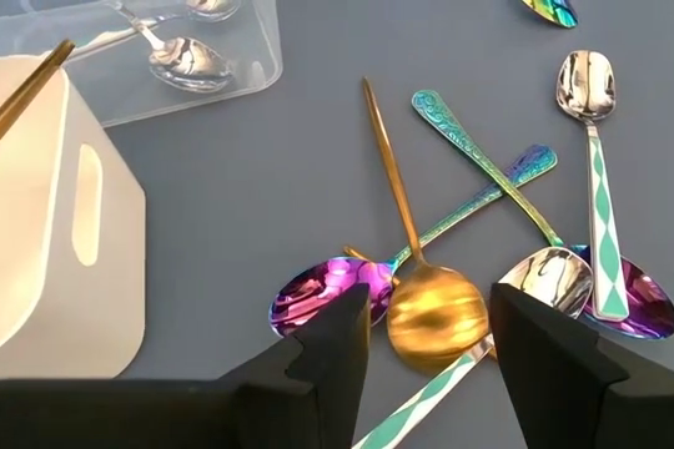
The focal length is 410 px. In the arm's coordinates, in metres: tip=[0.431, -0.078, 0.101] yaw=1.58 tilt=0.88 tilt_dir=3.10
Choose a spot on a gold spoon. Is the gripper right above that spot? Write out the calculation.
Gold spoon: pixel (434, 317)
Spot straight below the gripper: (400, 373)
Error right in the picture ≈ 0.016 m
Error up in the picture ≈ 0.023 m
Picture right, in the arm's axes = (cos(yaw), sin(yaw)) = (cos(1.58), sin(1.58)) = (-0.009, 1.000)
Picture up, in the arm's axes = (-sin(yaw), cos(yaw)) = (-1.000, -0.009)
Move = error right × picture right + error up × picture up = 0.016 × (-0.009, 1.000) + 0.023 × (-1.000, -0.009) = (-0.023, 0.016) m
Goal = tip + move = (0.431, -0.078) + (-0.023, 0.016) = (0.408, -0.062) m
Length of the move = √((-0.023)² + 0.016²) = 0.028 m
Lined up (within 0.02 m)? 0.028 ≥ 0.02, so no
